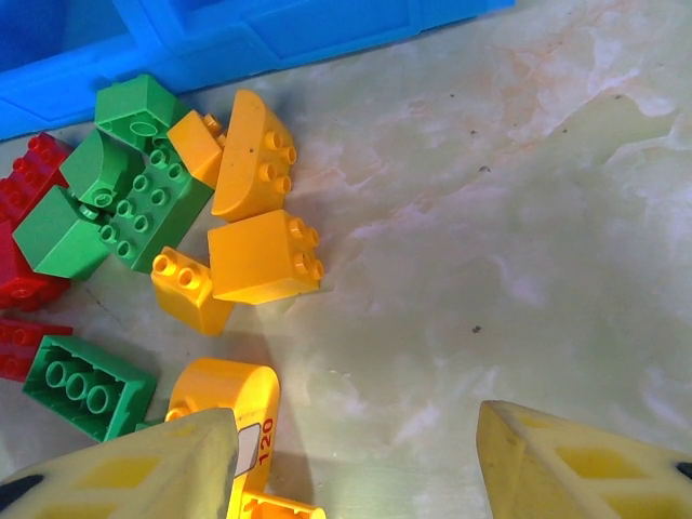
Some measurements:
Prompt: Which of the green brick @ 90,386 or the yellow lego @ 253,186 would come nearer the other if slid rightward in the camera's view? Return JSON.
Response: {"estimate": "the green brick"}

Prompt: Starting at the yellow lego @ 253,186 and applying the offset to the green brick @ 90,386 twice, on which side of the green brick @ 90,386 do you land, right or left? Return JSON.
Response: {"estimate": "left"}

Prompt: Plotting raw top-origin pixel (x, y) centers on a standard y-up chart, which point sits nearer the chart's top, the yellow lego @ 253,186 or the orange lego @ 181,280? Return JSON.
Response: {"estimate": "the orange lego"}

